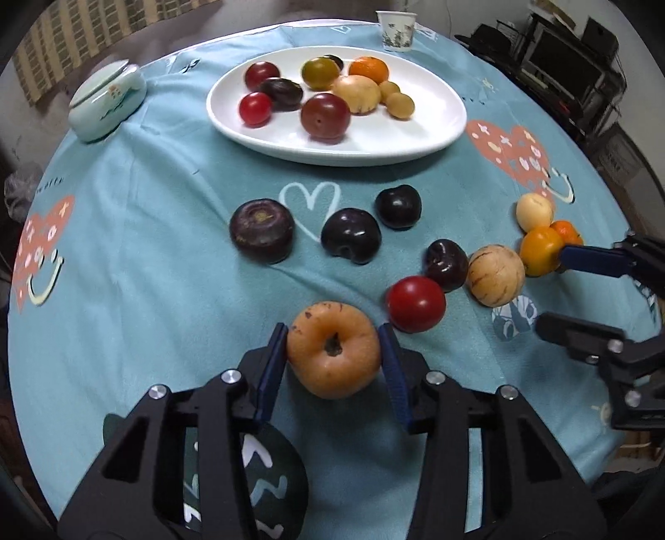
Give the position of the plums in the camera frame (x right, y down, z forward), in mm. (11, -15, 141)
